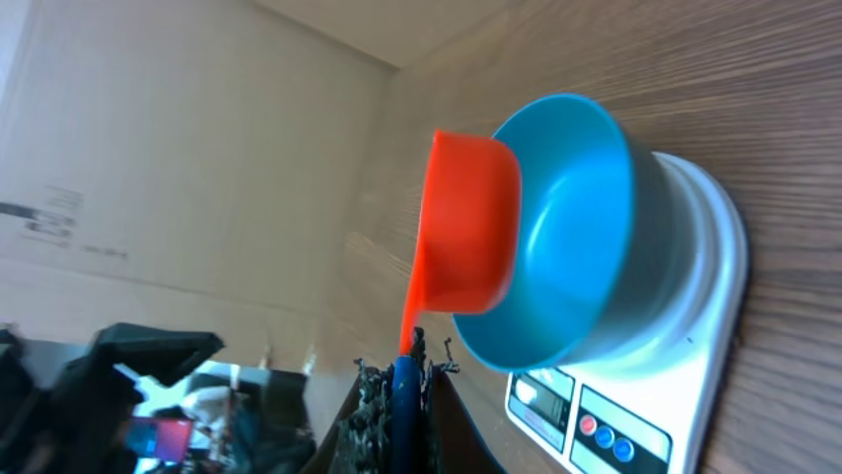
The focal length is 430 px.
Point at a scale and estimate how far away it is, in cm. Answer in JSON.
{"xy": [612, 412], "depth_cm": 26.3}
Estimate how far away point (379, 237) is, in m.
0.791
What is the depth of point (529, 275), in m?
0.332
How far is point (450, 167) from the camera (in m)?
0.127
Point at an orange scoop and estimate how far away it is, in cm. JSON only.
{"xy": [463, 265], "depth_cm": 12.6}
